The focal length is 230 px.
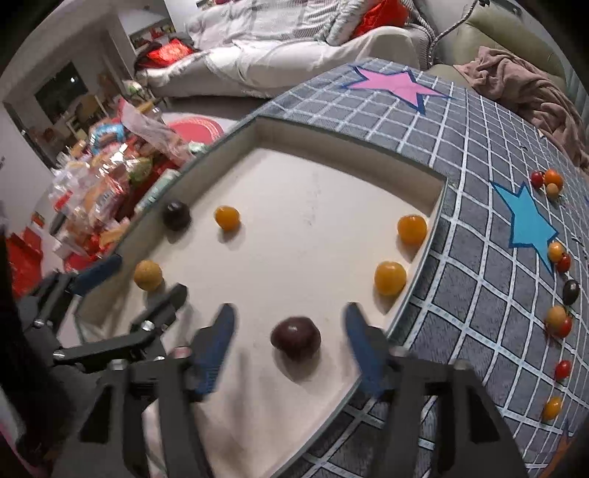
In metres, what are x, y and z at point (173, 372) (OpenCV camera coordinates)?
(-0.040, 0.042, 0.063)

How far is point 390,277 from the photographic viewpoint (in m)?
0.13

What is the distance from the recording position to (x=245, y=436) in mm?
109

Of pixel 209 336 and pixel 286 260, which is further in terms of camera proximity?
pixel 286 260

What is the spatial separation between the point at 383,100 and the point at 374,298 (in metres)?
0.30

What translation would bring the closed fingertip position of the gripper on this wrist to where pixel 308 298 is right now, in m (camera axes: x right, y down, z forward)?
(0.012, -0.005, 0.020)

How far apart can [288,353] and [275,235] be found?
0.299 feet

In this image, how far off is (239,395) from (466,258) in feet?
0.65

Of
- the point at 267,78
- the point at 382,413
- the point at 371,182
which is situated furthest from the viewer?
the point at 267,78

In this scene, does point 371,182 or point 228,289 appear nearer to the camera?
point 228,289

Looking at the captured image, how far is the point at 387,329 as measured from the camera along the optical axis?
4.21 inches

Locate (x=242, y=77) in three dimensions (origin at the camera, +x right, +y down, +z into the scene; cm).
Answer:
(-27.5, -103.6, 103.4)

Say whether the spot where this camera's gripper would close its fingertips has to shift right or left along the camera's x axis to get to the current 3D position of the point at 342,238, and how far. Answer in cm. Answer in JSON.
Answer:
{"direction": "right", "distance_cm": 3.9}

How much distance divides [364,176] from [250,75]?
127.5 centimetres

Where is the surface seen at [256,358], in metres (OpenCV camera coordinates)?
(-0.021, 0.069, 0.134)

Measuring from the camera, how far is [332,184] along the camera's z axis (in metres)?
0.19

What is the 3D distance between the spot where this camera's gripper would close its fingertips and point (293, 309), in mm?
18

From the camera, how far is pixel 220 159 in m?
0.21

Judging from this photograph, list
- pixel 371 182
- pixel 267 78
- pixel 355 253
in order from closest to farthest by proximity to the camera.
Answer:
1. pixel 355 253
2. pixel 371 182
3. pixel 267 78

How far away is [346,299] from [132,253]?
0.621ft

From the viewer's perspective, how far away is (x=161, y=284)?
0.562ft

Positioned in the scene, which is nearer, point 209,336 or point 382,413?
point 209,336

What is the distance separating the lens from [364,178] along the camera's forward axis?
7.46 inches

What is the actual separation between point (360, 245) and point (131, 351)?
0.538 feet

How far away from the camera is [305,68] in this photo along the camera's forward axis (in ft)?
2.60

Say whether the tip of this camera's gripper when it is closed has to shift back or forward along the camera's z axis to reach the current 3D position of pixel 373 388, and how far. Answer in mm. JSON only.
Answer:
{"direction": "back", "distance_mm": 64}

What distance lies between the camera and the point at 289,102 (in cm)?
28.5
